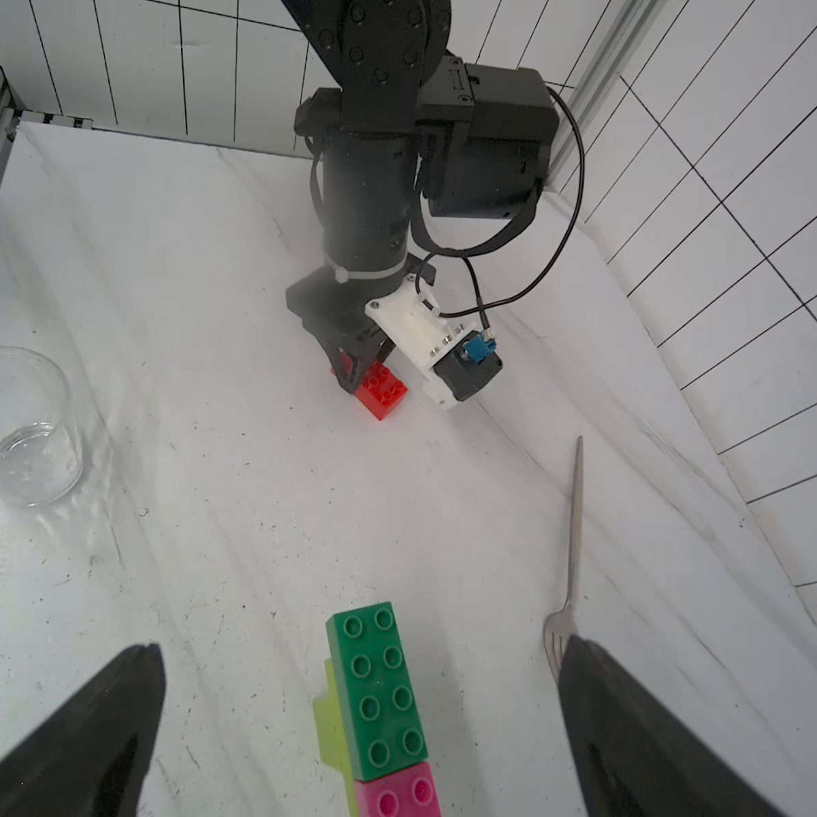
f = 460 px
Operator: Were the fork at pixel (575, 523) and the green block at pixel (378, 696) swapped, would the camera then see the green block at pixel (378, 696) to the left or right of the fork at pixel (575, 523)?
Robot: right
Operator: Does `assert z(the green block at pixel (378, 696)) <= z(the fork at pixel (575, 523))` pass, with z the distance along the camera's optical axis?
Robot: yes
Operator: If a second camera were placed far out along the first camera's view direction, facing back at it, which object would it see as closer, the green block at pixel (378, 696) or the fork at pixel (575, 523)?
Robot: the fork
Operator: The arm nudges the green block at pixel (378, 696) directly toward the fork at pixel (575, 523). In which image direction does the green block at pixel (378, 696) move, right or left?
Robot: right
